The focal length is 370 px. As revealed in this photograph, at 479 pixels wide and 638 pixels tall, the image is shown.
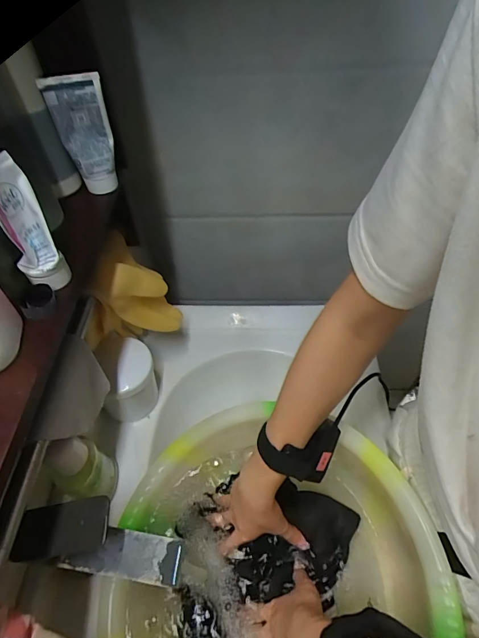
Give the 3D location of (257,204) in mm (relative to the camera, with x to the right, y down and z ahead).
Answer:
(40, -252, 826)

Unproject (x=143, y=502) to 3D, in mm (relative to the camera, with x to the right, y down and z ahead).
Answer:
(-128, 245, 500)

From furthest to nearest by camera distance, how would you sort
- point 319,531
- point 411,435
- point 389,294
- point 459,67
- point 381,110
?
point 381,110 → point 319,531 → point 411,435 → point 389,294 → point 459,67

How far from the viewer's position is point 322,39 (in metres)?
0.503

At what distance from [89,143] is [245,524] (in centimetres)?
46.4

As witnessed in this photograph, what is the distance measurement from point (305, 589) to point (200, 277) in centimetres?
74.5

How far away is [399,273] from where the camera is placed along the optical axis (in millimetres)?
265

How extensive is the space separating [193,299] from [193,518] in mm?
681

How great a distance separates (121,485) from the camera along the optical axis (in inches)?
22.97

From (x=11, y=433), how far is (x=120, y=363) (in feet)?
1.006

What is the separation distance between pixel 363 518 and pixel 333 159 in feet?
2.076

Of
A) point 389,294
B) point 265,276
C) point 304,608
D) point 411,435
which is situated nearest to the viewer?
point 389,294

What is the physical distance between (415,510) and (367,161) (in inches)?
25.61

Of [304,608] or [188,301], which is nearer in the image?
[304,608]

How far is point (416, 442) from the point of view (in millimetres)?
409

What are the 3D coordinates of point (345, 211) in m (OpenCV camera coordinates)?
(0.243, -0.247, 0.861)

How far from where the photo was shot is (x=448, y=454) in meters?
0.271

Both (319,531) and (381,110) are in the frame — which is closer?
(319,531)

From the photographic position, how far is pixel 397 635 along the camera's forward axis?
30.4 cm

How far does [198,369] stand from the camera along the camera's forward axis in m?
0.642

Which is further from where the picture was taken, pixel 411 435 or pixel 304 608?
pixel 411 435

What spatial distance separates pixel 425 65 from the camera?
24.51 inches

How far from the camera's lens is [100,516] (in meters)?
0.321
